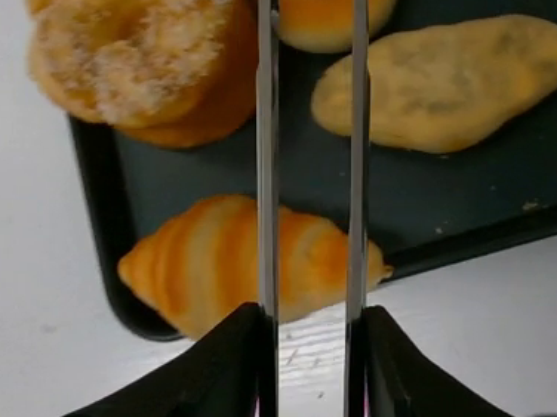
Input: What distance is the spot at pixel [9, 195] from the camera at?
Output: 416 millimetres
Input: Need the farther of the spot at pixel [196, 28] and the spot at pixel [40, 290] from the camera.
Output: The spot at pixel [40, 290]
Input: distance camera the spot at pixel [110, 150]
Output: 383 millimetres
